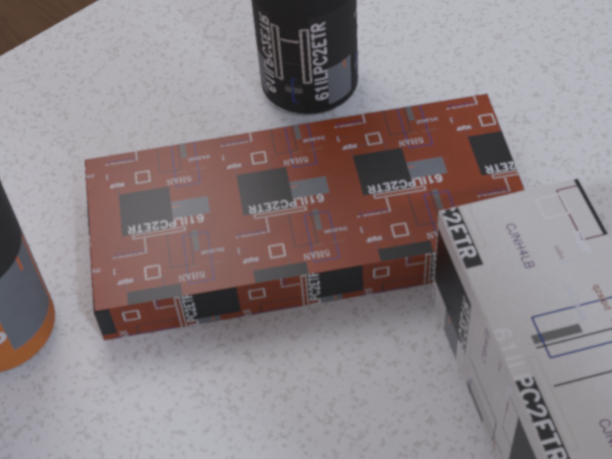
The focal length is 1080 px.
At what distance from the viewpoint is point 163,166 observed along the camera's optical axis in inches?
20.65

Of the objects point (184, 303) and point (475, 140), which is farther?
point (475, 140)

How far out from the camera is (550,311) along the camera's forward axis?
16.23 inches

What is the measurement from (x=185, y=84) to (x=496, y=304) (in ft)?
0.821

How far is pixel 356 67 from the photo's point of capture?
22.31 inches

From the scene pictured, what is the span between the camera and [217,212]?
0.506 m

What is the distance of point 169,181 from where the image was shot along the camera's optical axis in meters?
0.519

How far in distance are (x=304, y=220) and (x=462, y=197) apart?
0.075m

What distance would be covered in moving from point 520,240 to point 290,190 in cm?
12.4

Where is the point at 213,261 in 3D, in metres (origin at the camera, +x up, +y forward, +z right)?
(-0.014, 0.489, -0.042)

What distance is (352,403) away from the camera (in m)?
0.470

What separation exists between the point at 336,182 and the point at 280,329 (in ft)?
0.247

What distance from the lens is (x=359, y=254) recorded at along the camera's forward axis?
0.487 metres

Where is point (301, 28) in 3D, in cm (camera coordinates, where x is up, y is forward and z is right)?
(9.7, 51.9, -0.2)

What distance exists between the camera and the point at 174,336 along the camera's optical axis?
495mm

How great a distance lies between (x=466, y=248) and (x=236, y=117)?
0.189m

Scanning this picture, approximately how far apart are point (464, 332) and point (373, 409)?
0.054 meters

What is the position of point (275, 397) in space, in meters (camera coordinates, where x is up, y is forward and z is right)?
(-0.074, 0.474, -0.013)

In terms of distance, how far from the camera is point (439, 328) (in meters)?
0.491
